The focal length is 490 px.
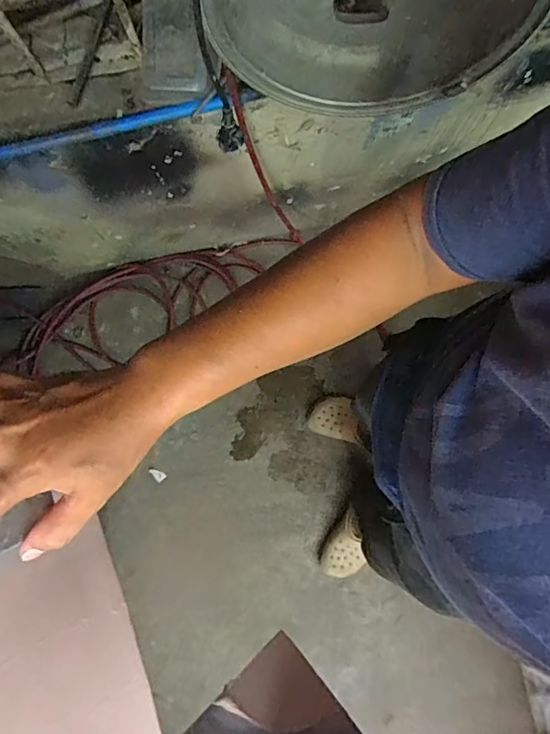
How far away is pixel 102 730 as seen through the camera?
38.4cm

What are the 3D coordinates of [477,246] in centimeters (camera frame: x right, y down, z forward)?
(13.1, -7.9, 31.1)

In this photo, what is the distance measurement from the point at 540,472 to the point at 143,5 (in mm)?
793

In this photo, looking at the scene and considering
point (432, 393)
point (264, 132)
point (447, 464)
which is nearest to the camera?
point (447, 464)

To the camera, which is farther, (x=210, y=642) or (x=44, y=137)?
(x=210, y=642)

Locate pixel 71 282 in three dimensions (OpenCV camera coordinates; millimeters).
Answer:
(-617, -262, 1489)

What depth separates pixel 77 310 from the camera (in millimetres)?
1486

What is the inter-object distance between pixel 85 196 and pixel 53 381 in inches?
31.50

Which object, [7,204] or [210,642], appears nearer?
[7,204]

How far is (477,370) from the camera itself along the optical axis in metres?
0.367

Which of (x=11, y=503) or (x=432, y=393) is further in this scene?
(x=432, y=393)

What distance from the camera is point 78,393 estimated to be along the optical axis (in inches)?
13.59

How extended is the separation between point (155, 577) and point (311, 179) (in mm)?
1190

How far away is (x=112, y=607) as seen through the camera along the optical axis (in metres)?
0.426

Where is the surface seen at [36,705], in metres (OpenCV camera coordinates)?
(-0.161, 0.227, 0.356)

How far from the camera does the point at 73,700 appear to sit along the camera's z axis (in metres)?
0.376

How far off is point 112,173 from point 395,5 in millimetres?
585

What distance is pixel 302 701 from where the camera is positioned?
1.053 ft

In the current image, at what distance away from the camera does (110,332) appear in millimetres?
1517

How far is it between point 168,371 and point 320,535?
4.035 feet

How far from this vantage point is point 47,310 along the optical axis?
1527mm

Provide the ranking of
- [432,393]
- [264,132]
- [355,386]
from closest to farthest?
[432,393] < [264,132] < [355,386]

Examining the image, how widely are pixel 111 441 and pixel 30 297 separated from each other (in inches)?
52.81
